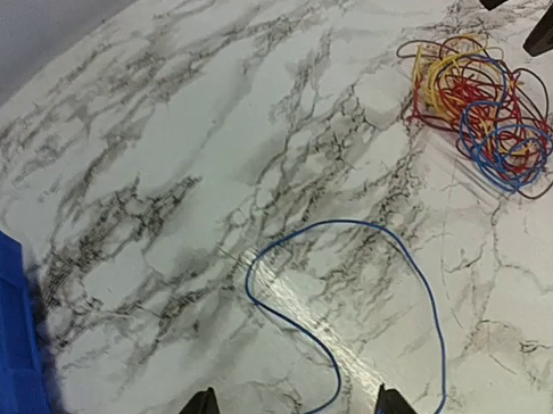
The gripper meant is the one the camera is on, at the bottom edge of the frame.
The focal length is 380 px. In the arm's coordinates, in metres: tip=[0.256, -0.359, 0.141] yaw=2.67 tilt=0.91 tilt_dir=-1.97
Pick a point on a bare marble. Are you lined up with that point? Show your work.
Bare marble: at (222, 117)
Where the gripper would land if lowered vertically: (320, 400)
Offset right in the picture ~ -0.075 m
Offset up in the picture ~ 0.219 m
Picture right, in the arm's axes = (cos(yaw), sin(yaw)) = (cos(2.67), sin(2.67)) = (-0.891, 0.454)
Picture up, in the arm's axes = (-sin(yaw), cos(yaw)) = (-0.454, -0.891)
Move = offset right * picture right + offset up * picture up = -0.075 * (-0.891, 0.454) + 0.219 * (-0.454, -0.891) = (-0.033, -0.229) m
Goal = tip + move = (0.256, -0.359) + (-0.033, -0.229) = (0.223, -0.588) m
Distance to move = sqrt((-0.033)**2 + (-0.229)**2) = 0.231 m
Lined up (within 0.02 m)? 0.231 >= 0.02, so no
